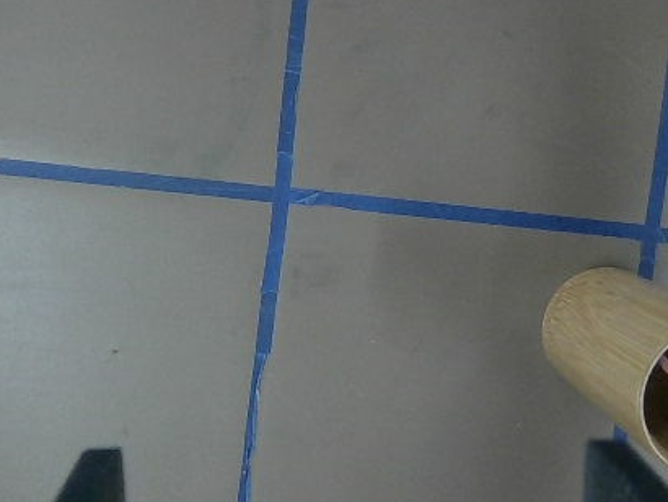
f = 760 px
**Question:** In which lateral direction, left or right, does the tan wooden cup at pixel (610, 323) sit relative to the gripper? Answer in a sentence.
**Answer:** With the gripper as reference, the tan wooden cup at pixel (610, 323) sits to the right.

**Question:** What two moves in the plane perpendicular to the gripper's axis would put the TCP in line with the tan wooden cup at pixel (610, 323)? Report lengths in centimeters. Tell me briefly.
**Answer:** It's 15.9 cm to the right and 4.4 cm down.

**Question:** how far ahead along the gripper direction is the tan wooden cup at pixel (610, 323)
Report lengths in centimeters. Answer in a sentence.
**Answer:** Depth-wise, along the approach, the tan wooden cup at pixel (610, 323) lies in front of the fingers by 24.7 cm.

